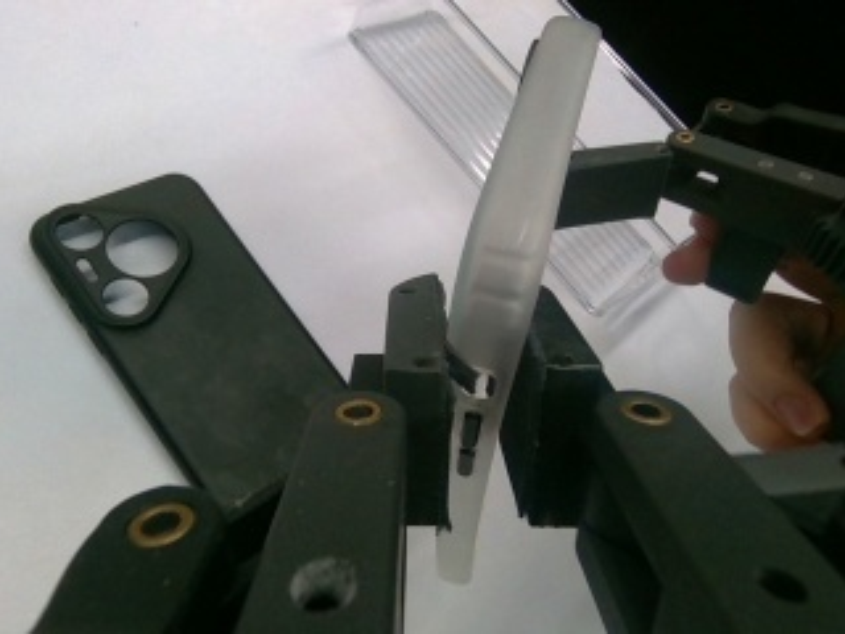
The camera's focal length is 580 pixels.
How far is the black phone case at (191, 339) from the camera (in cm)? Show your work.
True size ≈ 7.4 cm
Opposite edges: (128, 384), (270, 283)
Apparent size = √((270 - 128)² + (384 - 283)²) = 174 px
Distance from the camera = focal length × true size / apparent size = 580 × 7.4 / 174 = 24.7 cm
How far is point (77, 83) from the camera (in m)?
0.29
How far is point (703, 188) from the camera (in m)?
0.18
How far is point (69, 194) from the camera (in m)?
0.26
